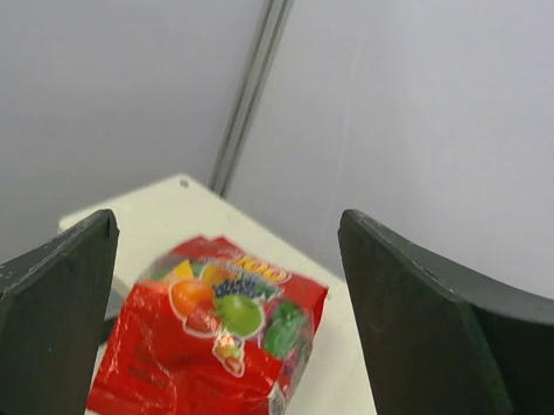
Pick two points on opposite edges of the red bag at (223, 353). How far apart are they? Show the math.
True size ~ 14.0 cm
Edges: (122, 311), (296, 383)
Apparent size = sqrt((296 - 122)**2 + (383 - 311)**2) = 188 px
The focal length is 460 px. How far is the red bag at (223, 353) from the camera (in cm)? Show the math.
Depth = focal length * true size / apparent size = 460 * 14.0 / 188 = 34.3 cm
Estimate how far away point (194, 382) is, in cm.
32.4
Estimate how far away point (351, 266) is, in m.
0.135
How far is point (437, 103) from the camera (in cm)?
55.3
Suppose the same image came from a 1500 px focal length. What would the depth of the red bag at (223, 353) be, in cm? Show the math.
Depth = focal length * true size / apparent size = 1500 * 14.0 / 188 = 111.7 cm
